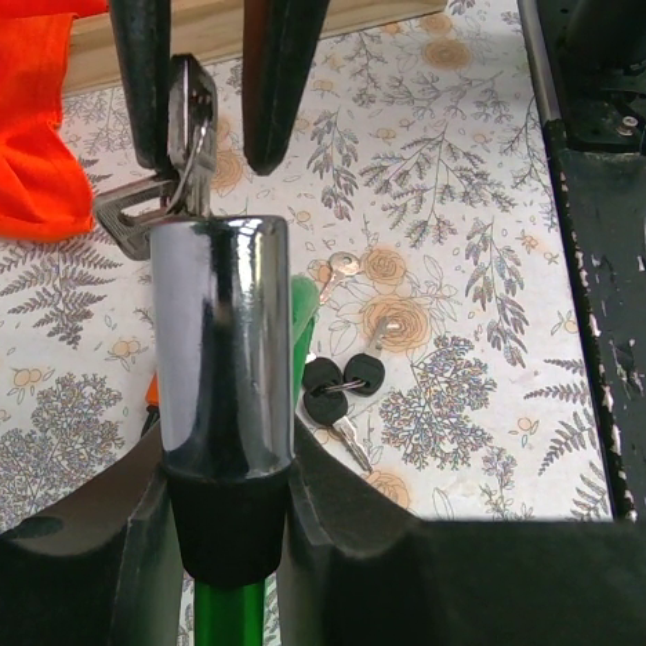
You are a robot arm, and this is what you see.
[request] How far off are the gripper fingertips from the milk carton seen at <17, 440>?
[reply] I can't answer that: there isn't a milk carton in the photo.
